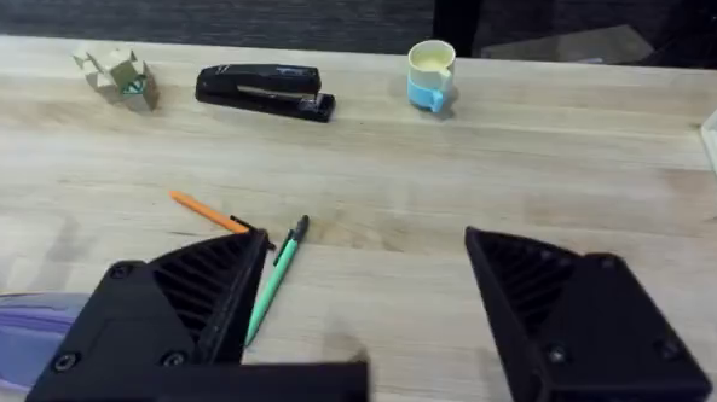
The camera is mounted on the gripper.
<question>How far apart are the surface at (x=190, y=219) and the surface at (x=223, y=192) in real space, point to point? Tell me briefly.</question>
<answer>Around 0.05 meters.</answer>
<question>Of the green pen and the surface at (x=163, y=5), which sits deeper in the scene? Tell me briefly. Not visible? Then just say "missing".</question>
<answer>the surface at (x=163, y=5)</answer>
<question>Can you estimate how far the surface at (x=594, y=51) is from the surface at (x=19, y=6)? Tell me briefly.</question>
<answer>roughly 2.90 meters</answer>
